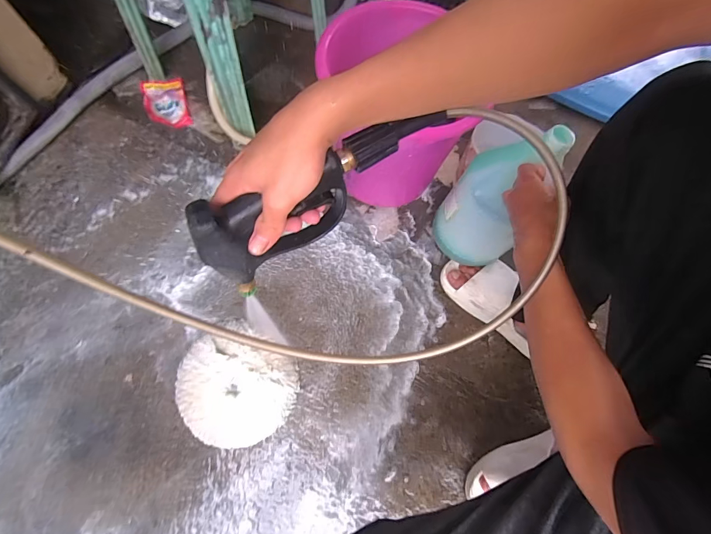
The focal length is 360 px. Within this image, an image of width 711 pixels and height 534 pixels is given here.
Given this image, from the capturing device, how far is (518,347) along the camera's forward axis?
0.71m

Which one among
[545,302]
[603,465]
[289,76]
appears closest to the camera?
[603,465]

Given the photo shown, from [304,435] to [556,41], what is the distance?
666 millimetres

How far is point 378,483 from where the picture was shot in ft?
2.13

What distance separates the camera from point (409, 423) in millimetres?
674

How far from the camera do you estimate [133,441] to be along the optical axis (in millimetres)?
675

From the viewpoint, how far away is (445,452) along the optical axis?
66.1cm

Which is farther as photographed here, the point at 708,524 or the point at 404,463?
the point at 404,463

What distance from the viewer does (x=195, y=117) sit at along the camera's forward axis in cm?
86.2

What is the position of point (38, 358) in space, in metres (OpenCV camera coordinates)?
(-0.626, 0.181, 0.722)

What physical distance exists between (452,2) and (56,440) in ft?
4.76

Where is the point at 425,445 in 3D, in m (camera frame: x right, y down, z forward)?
(0.129, 0.328, 0.665)

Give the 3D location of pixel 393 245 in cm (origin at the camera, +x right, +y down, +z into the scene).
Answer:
(8.2, -4.7, 77.4)

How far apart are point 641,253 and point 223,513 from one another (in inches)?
29.22

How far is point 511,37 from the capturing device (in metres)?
0.23

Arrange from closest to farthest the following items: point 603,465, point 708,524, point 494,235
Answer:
point 708,524
point 603,465
point 494,235

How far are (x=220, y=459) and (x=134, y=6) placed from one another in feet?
2.96

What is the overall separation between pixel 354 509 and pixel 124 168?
2.748 ft

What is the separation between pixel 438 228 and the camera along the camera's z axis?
682mm

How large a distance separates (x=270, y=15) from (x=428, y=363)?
98.6cm

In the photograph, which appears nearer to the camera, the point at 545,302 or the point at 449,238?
the point at 545,302

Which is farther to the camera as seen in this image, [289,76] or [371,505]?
[289,76]

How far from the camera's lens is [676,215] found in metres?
0.34
